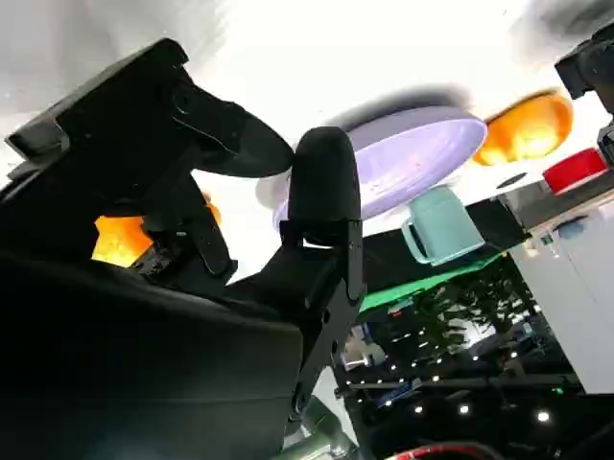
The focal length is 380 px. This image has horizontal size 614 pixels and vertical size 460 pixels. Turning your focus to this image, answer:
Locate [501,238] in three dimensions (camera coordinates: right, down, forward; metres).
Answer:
(0.577, 0.013, 1.113)

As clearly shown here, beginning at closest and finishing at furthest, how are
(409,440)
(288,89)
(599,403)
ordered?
(288,89) → (599,403) → (409,440)

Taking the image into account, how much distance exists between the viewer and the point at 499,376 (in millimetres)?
4161

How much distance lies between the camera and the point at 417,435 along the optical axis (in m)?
3.981

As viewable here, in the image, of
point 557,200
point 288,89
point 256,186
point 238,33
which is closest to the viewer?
point 238,33

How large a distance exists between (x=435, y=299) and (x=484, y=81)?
4.159 metres

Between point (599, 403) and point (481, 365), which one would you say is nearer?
point (599, 403)

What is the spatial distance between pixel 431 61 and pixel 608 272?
2345 millimetres

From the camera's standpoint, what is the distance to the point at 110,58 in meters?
0.141

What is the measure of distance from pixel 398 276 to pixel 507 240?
39.6cm

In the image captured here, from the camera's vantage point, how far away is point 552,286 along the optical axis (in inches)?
90.31

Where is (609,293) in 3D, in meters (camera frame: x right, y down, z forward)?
(1.634, 0.325, 2.009)

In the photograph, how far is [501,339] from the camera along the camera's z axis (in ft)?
13.814

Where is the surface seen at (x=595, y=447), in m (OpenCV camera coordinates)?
(2.354, 1.749, 3.050)

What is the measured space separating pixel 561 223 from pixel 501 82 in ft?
7.218

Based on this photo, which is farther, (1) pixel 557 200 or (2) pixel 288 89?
(1) pixel 557 200

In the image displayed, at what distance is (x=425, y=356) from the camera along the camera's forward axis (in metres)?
4.301

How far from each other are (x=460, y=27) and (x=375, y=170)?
164 mm

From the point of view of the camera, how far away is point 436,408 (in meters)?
4.100

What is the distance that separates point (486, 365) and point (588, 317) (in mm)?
2376

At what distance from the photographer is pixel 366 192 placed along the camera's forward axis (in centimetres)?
39.3

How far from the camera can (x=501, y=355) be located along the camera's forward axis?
13.879 feet
